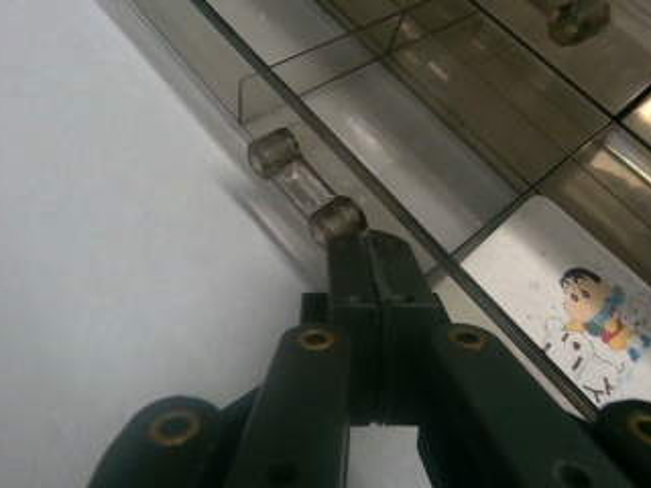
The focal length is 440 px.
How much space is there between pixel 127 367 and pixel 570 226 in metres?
0.129

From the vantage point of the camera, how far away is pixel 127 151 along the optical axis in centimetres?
12.4

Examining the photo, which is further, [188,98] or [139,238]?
[188,98]

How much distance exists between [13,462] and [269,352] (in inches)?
2.15

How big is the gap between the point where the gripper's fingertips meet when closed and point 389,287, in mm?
34

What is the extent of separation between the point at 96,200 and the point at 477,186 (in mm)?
114

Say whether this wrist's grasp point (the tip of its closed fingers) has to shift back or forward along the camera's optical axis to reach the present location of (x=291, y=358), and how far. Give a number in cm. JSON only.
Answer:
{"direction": "back", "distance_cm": 4.9}

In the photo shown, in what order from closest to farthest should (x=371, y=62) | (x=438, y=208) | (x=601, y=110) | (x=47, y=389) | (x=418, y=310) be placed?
(x=418, y=310) < (x=47, y=389) < (x=601, y=110) < (x=438, y=208) < (x=371, y=62)

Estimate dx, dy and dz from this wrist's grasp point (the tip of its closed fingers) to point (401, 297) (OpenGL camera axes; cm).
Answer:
(0.4, -0.3, 3.7)

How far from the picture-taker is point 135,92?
13.5 cm

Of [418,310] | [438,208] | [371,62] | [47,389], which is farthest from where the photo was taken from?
[371,62]

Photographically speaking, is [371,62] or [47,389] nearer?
[47,389]

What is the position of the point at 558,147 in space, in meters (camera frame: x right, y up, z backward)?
(0.068, 0.028, -0.129)

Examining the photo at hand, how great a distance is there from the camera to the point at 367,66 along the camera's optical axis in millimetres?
162

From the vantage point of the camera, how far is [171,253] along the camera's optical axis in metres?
0.113

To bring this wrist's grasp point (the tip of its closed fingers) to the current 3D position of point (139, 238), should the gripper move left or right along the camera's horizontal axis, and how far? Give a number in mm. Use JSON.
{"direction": "left", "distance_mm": 56}

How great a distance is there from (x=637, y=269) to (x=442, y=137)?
7.2cm

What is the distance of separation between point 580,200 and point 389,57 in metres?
0.081

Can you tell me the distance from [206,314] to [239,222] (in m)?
0.027

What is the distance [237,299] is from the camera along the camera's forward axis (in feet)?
0.364

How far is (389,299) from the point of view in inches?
2.94

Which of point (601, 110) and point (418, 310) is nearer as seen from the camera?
point (418, 310)

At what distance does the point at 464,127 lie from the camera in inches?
5.85

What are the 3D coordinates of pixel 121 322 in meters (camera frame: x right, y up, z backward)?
(-0.048, -0.018, -0.103)

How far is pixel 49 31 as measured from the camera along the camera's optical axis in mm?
139

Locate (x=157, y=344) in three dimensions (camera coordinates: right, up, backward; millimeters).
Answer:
(-39, -23, -102)

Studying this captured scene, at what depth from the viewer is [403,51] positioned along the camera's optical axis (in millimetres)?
154
